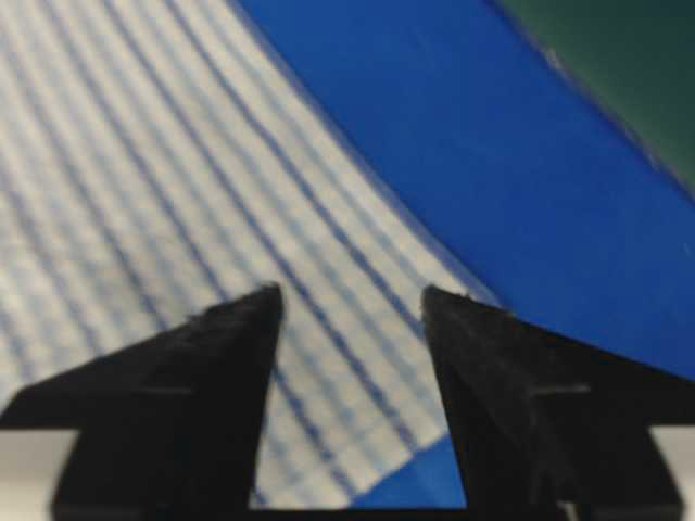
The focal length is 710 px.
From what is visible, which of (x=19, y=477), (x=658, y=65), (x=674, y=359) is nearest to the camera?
(x=19, y=477)

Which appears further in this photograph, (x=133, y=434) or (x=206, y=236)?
(x=206, y=236)

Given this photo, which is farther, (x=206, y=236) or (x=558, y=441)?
(x=206, y=236)

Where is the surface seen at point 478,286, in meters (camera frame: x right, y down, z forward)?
(0.053, 0.006, 0.278)

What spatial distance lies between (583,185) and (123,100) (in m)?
0.209

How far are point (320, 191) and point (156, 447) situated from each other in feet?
0.765

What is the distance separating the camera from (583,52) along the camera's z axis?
0.328m

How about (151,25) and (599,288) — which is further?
(151,25)

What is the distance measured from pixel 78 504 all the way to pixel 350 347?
20.6cm

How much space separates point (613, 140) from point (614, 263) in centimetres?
6.0

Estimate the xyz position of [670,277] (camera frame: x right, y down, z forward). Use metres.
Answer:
(0.128, 0.003, 0.275)

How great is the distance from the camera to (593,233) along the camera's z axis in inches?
11.21

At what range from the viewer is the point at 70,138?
31.9cm

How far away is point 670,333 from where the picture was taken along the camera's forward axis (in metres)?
0.265

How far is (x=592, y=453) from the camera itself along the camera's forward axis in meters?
0.073

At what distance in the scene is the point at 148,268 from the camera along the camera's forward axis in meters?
0.288

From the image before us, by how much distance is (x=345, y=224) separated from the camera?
29.2cm

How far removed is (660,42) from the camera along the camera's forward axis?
328 millimetres

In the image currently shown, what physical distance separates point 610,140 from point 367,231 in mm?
114

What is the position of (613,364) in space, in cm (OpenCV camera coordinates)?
(3.6, 1.2, 9.4)

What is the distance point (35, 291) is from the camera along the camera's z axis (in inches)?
11.23

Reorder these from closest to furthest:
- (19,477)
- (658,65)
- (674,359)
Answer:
(19,477)
(674,359)
(658,65)

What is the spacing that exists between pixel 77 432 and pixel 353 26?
30.0 cm
